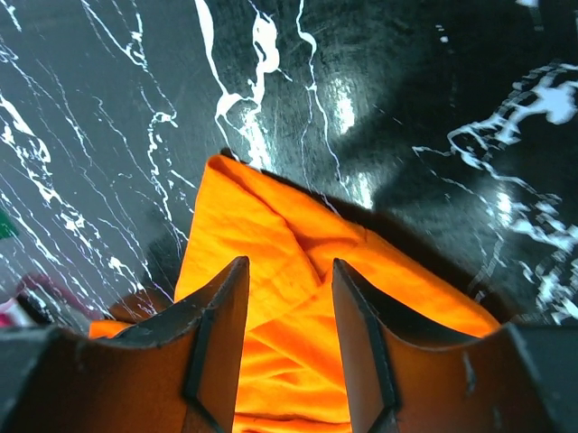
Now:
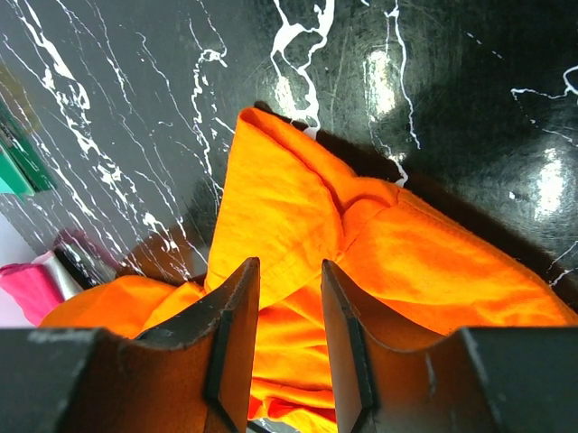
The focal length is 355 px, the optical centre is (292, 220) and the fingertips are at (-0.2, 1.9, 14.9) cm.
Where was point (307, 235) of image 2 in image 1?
[275, 273]
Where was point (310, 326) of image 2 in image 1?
[277, 356]
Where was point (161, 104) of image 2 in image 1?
[119, 158]
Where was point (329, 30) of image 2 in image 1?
[262, 99]
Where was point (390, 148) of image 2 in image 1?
[325, 195]
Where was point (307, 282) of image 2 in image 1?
[281, 314]
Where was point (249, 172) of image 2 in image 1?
[216, 213]
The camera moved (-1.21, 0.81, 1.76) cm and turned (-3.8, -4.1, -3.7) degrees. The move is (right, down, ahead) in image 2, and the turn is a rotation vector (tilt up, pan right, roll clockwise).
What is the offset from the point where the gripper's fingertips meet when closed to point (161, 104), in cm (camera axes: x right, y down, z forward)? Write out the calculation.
Same point in image 1: (119, 158)
Lens distortion: small
With the camera's turn undone = (119, 158) rotated by (3.8, 4.1, 3.7) degrees = (152, 126)
Disparity in y = 126 - 104 = 22 px
Pixels from centre = 126 - 220 = -94 px
Depth = (focal length · move down - pixels from centre · move ahead) / disparity = (355 · 0.81 - (-94) · 1.76) / 22 = (287.55 - (-165.44)) / 22 = 452.99 / 22 = 20.6 cm
Right of the camera = (x - centre x) · depth / focal length = (161 - 292) · 20.6 / 355 = -7.6 cm
Down from the camera = (y - centre y) · depth / focal length = (104 - 220) · 20.6 / 355 = -6.7 cm
Offset = (right, down, depth) - fingertips = (-7.6, -6.7, 20.6) - (-0.2, 1.9, 14.9) = (-7.4, -8.6, 5.7) cm
Would the fingertips close on that exact spot? no
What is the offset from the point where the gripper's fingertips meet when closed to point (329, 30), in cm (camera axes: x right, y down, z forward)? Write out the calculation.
Same point in image 1: (262, 99)
Lens distortion: small
With the camera's turn undone = (262, 99) rotated by (3.8, 4.1, 3.7) degrees = (296, 72)
Disparity in y = 72 - 30 = 42 px
Pixels from centre = 72 - 220 = -148 px
Depth = (focal length · move down - pixels from centre · move ahead) / disparity = (355 · 0.81 - (-148) · 1.76) / 42 = (287.55 - (-260.48)) / 42 = 548.03 / 42 = 13.0 cm
Right of the camera = (x - centre x) · depth / focal length = (329 - 292) · 13.0 / 355 = 1.4 cm
Down from the camera = (y - centre y) · depth / focal length = (30 - 220) · 13.0 / 355 = -7.0 cm
Offset = (right, down, depth) - fingertips = (1.4, -7.0, 13.0) - (-0.2, 1.9, 14.9) = (1.6, -8.9, -1.9) cm
Would the fingertips close on that exact spot? no
